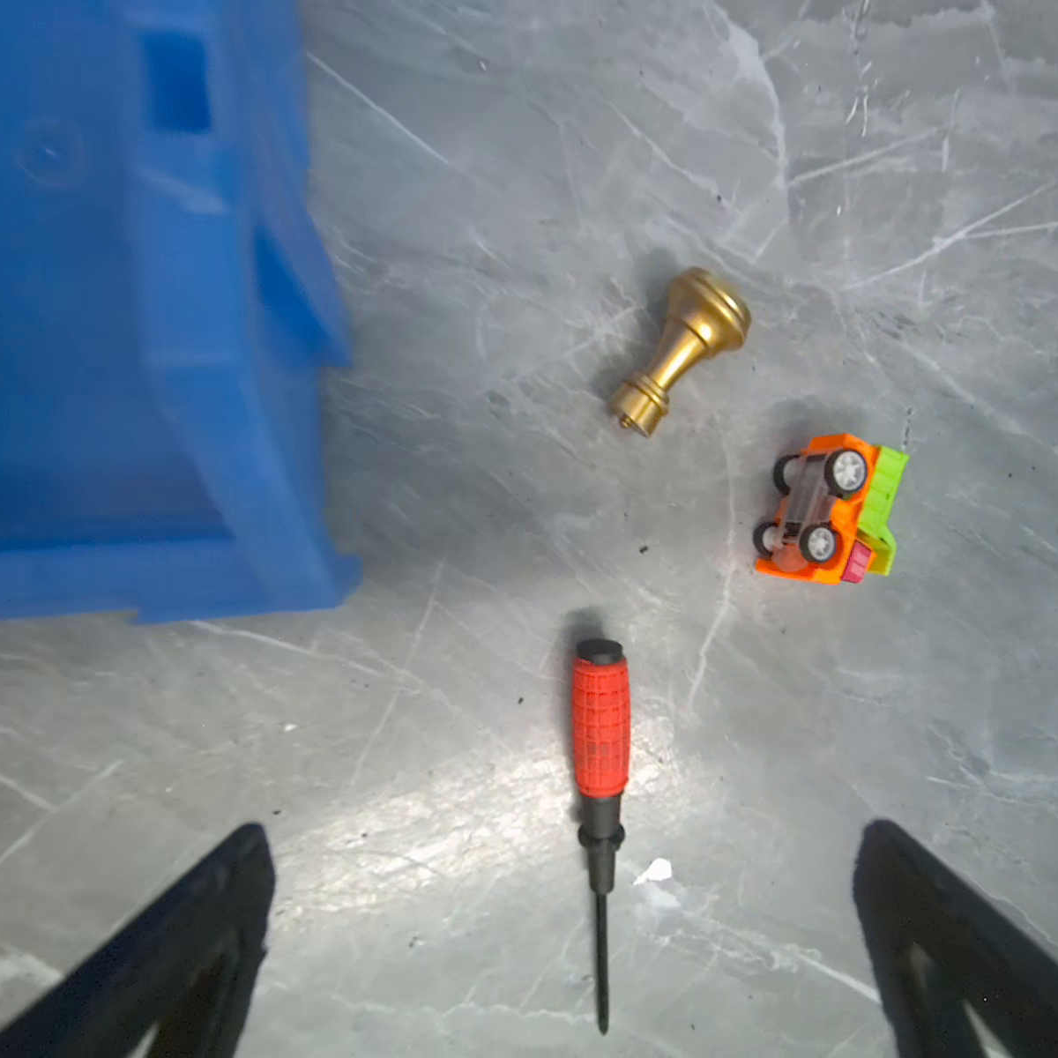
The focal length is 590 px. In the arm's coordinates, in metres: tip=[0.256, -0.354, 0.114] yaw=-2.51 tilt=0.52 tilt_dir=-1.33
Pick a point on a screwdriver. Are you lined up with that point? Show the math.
Screwdriver: at (598, 670)
Spot straight below the gripper: (500, 689)
Offset right in the image ≈ 0.029 m
Offset up in the image ≈ 0.009 m
Image right, in the arm's axes = (cos(yaw), sin(yaw)) = (cos(-2.51), sin(-2.51)) = (-0.807, -0.590)
Image up, in the arm's axes = (-sin(yaw), cos(yaw)) = (0.590, -0.807)
Move = offset right × image right + offset up × image up = 0.029 × (-0.807, -0.590) + 0.009 × (0.590, -0.807) = (-0.018, -0.024) m
Goal = tip + move = (0.256, -0.354) + (-0.018, -0.024) = (0.238, -0.378) m
Length of the move = √((-0.018)² + (-0.024)²) = 0.030 m
Lined up (within 0.02 m)? 0.030 ≥ 0.02, so no
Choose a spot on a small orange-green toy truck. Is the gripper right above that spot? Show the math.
Small orange-green toy truck: at (827, 541)
Spot straight below the gripper: (500, 689)
Offset right in the image ≈ 0.099 m
Offset up in the image ≈ 0.045 m
Image right, in the arm's axes = (cos(yaw), sin(yaw)) = (cos(-2.51), sin(-2.51)) = (-0.807, -0.590)
Image up, in the arm's axes = (-sin(yaw), cos(yaw)) = (0.590, -0.807)
Move = offset right × image right + offset up × image up = 0.099 × (-0.807, -0.590) + 0.045 × (0.590, -0.807) = (-0.053, -0.095) m
Goal = tip + move = (0.256, -0.354) + (-0.053, -0.095) = (0.203, -0.449) m
Length of the move = √((-0.053)² + (-0.095)²) = 0.109 m
Lined up (within 0.02 m)? 0.109 ≥ 0.02, so no
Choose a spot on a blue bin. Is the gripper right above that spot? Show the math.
Blue bin: at (45, 324)
Spot straight below the gripper: (500, 689)
Offset right in the image ≈ -0.126 m
Offset up in the image ≈ 0.104 m
Image right, in the arm's axes = (cos(yaw), sin(yaw)) = (cos(-2.51), sin(-2.51)) = (-0.807, -0.590)
Image up, in the arm's axes = (-sin(yaw), cos(yaw)) = (0.590, -0.807)
Move = offset right × image right + offset up × image up = -0.126 × (-0.807, -0.590) + 0.104 × (0.590, -0.807) = (0.163, -0.010) m
Goal = tip + move = (0.256, -0.354) + (0.163, -0.010) = (0.419, -0.364) m
Length of the move = √(0.163² + (-0.010)²) = 0.163 m
Lined up (within 0.02 m)? 0.163 ≥ 0.02, so no
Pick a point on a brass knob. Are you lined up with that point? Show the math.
Brass knob: at (709, 317)
Spot straight below the gripper: (500, 689)
Offset right in the image ≈ 0.062 m
Offset up in the image ≈ 0.110 m
Image right, in the arm's axes = (cos(yaw), sin(yaw)) = (cos(-2.51), sin(-2.51)) = (-0.807, -0.590)
Image up, in the arm's axes = (-sin(yaw), cos(yaw)) = (0.590, -0.807)
Move = offset right × image right + offset up × image up = 0.062 × (-0.807, -0.590) + 0.110 × (0.590, -0.807) = (0.015, -0.125) m
Goal = tip + move = (0.256, -0.354) + (0.015, -0.125) = (0.271, -0.479) m
Length of the move = √(0.015² + (-0.125)²) = 0.126 m
Lined up (within 0.02 m)? 0.126 ≥ 0.02, so no
